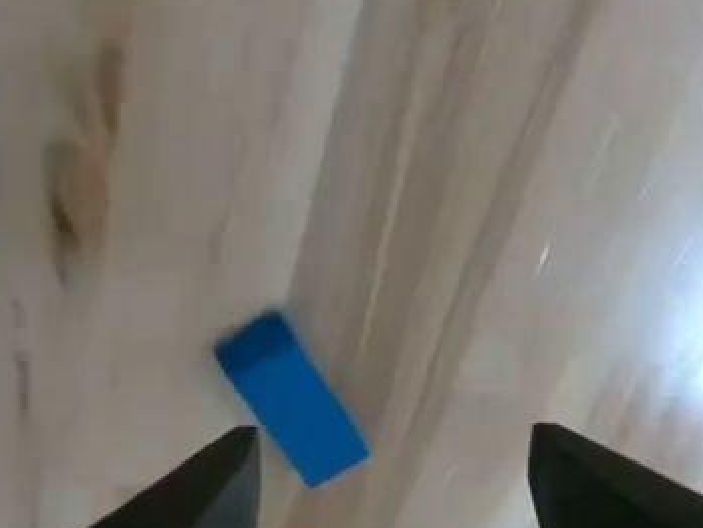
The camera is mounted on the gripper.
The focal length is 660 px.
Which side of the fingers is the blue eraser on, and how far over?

left: 3.0 cm

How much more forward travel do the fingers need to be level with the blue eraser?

5.8 cm

